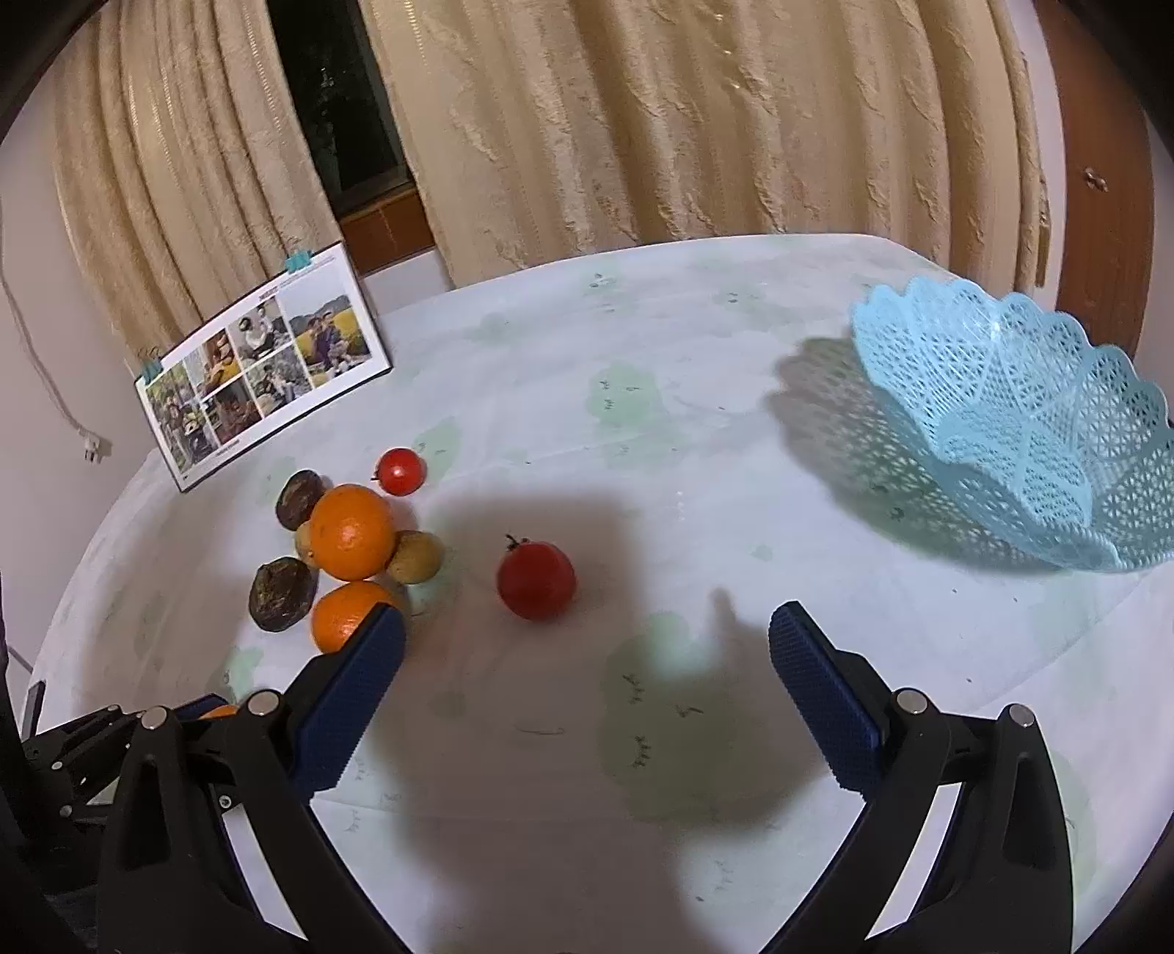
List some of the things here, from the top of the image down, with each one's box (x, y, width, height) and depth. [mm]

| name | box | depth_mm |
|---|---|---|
| red cherry tomato | [373, 448, 53, 48] | 233 |
| small brown fruit | [276, 470, 50, 61] | 234 |
| orange fruit | [309, 484, 87, 97] | 155 |
| small brown fruit | [294, 520, 24, 49] | 199 |
| small brown fruit | [387, 531, 58, 53] | 179 |
| red cherry tomato | [497, 537, 80, 84] | 152 |
| small brown fruit | [249, 557, 68, 75] | 180 |
| orange fruit | [311, 581, 95, 72] | 146 |

